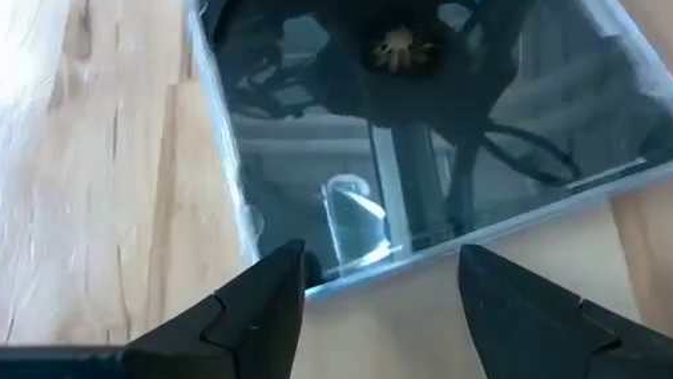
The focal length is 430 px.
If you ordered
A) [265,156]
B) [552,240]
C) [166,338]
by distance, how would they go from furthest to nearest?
[265,156] > [552,240] > [166,338]

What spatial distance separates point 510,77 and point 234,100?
0.089 metres

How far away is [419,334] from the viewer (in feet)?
0.363

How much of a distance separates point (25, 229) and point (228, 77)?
0.080 metres

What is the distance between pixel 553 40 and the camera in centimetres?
13.4

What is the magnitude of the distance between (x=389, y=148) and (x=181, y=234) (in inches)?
2.65

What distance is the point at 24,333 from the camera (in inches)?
4.97

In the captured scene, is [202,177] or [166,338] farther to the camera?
[202,177]

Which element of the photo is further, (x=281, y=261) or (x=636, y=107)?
(x=636, y=107)

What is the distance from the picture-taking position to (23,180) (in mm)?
144

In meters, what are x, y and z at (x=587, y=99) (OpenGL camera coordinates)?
(0.075, 0.027, -0.126)

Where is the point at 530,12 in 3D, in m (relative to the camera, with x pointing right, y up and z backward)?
(0.064, 0.058, -0.139)

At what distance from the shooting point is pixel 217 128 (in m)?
0.141

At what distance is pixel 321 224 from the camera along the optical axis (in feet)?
0.411

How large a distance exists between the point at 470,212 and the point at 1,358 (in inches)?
4.21

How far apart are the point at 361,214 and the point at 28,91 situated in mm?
130

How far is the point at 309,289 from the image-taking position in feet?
0.391

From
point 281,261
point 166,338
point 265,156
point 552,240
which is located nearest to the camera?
point 166,338

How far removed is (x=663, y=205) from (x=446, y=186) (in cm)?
5.8

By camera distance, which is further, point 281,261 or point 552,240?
point 552,240

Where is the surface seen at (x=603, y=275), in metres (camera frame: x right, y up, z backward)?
(0.070, -0.023, -0.109)

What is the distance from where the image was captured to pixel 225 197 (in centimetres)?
13.2

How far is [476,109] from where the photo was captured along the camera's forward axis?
0.427ft
